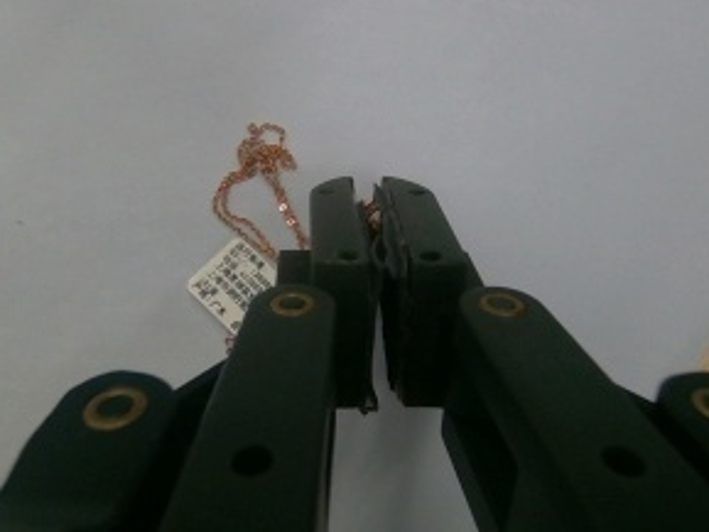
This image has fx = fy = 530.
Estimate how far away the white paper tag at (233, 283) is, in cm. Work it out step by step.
Physical span ~ 1.6 cm
Opposite edges: (208, 309), (262, 255)
Span in the image = sqrt((262 - 208)**2 + (309 - 255)**2) = 76 px
Depth = focal length * physical span / span in the image = 530 * 1.6 / 76 = 11.2 cm
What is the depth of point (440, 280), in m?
0.08
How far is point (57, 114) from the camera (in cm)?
11.8
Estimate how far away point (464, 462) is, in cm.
7.5
